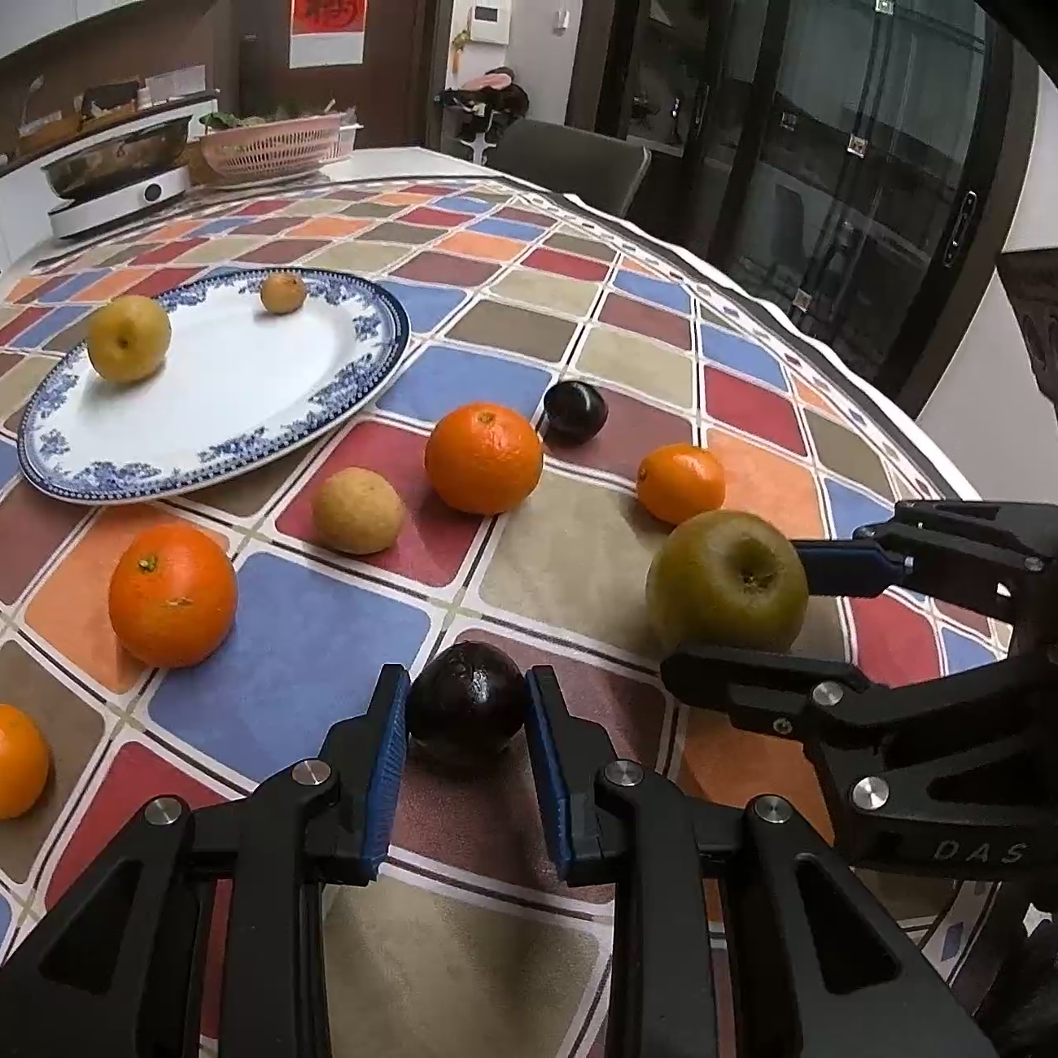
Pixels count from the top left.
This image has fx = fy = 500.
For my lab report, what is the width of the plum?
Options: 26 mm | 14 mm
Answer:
26 mm
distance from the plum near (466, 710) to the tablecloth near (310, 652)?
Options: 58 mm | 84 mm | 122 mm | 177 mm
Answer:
58 mm
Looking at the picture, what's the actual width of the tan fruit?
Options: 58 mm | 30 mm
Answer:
30 mm
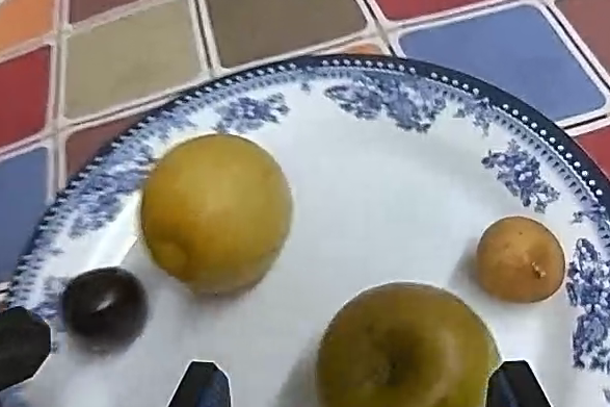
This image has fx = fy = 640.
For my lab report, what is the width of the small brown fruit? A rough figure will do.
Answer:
28 mm
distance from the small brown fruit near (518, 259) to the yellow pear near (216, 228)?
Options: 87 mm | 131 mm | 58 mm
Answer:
87 mm
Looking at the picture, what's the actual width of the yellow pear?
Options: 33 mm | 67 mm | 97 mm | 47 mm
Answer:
47 mm
